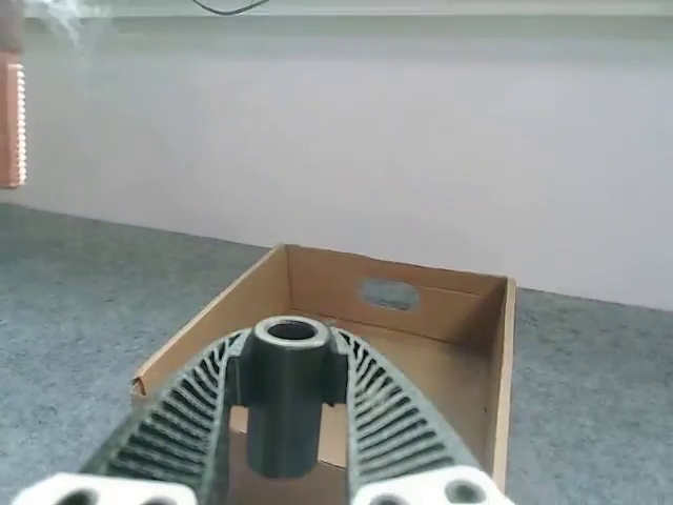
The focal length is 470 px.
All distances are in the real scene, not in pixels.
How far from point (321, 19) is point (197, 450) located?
0.413m

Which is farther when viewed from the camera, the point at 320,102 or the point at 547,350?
the point at 320,102

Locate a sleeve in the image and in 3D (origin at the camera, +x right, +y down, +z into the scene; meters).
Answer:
(286, 395), at (-0.013, 0.033, 0.111)

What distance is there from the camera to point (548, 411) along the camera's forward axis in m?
0.316

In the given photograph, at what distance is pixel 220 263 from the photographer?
51.4 centimetres

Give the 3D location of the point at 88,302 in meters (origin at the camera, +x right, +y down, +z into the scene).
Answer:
(-0.235, 0.046, 0.440)

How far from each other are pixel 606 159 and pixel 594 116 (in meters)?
0.038

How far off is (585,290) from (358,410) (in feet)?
1.378

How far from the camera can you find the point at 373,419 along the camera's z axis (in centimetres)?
9.2

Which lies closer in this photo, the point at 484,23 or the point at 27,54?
the point at 484,23

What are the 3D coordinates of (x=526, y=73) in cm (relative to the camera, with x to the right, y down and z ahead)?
(14.8, -14.6, 38.7)

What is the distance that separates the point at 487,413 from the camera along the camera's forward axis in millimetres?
294

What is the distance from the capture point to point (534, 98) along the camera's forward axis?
39.3 cm

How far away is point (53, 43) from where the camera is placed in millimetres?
514

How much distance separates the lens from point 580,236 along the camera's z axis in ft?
1.404

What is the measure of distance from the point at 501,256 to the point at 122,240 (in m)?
0.429

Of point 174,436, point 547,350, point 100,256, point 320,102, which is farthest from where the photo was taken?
point 100,256

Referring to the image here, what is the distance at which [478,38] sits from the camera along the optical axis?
38.7 cm
